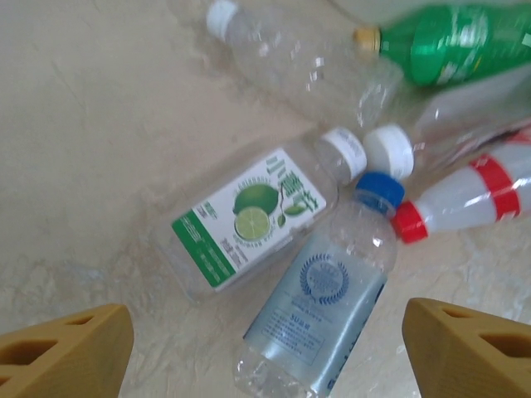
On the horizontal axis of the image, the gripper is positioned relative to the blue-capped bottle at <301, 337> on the left.
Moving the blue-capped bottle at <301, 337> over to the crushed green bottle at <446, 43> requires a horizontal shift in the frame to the right.
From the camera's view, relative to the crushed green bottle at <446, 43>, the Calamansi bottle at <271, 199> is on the left.
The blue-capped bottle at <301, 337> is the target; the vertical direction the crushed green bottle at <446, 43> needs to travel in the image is down.
